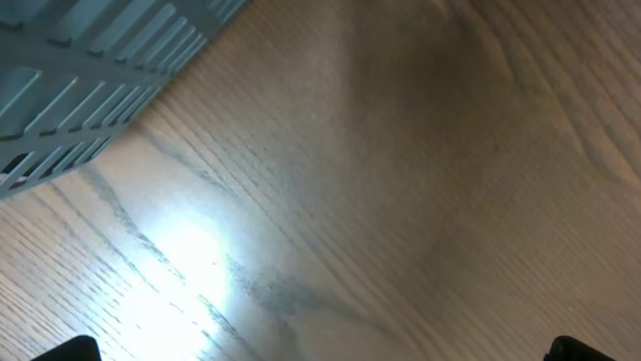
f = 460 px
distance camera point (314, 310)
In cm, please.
32.2 centimeters
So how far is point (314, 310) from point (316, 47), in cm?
18.0 centimeters
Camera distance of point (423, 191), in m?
0.316 meters
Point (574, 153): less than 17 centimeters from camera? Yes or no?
no
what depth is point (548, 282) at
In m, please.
0.326 meters
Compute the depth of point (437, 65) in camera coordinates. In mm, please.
308 millimeters
